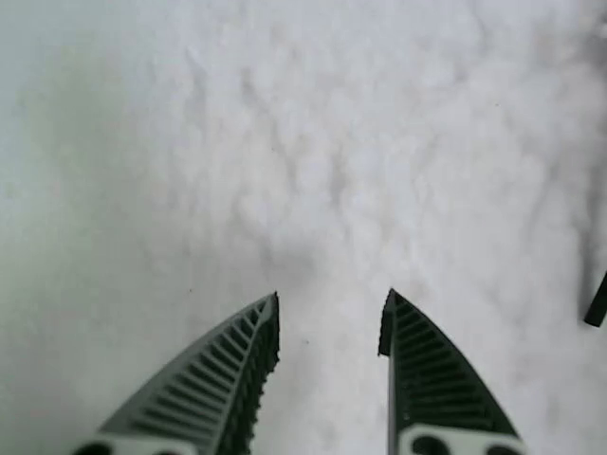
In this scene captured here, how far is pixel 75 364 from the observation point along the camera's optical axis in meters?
0.157

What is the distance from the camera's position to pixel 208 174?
15.4cm

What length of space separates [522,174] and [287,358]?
3.95 inches

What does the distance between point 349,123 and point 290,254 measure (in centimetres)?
5.0

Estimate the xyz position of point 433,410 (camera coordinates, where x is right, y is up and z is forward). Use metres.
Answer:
(0.026, -0.036, 0.082)

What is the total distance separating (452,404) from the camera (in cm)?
8.4

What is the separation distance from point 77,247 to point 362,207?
105 millimetres

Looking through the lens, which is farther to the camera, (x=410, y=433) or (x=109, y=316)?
(x=109, y=316)

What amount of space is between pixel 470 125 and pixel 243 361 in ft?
0.351

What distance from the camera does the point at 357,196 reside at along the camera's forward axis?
0.488 ft

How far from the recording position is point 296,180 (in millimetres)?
151

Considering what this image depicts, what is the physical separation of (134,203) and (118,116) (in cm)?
3.3

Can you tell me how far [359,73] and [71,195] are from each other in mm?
113

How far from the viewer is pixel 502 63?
14.5 cm

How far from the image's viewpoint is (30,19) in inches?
6.39

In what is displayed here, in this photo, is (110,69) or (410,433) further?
(110,69)

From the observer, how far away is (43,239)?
0.160 m

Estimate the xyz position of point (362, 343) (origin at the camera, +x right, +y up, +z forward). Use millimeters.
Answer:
(23, -42, 148)

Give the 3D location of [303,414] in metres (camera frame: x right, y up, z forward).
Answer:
(0.003, -0.066, 0.149)

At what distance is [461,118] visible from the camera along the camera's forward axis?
146 millimetres
